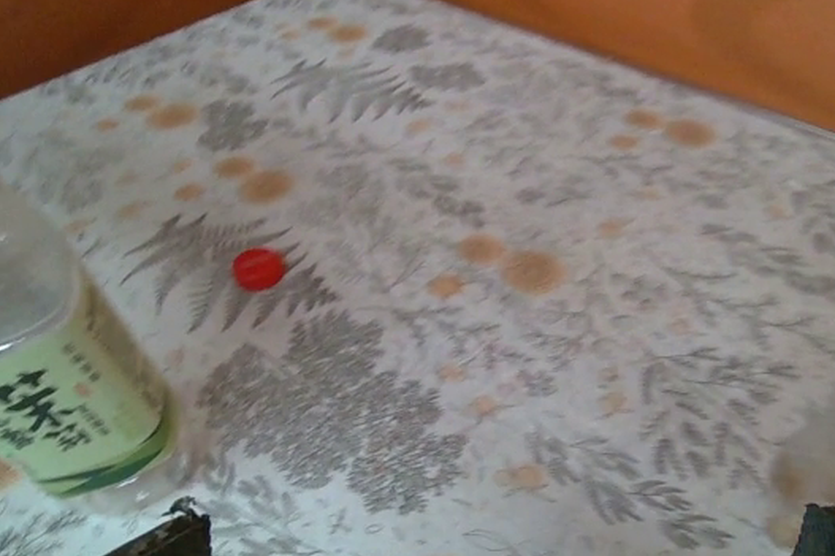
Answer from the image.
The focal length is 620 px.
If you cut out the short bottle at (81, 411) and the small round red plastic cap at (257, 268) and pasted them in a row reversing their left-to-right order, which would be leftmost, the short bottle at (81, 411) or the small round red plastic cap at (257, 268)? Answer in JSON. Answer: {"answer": "the small round red plastic cap"}
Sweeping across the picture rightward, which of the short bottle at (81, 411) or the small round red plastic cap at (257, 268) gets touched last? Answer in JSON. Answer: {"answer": "the small round red plastic cap"}
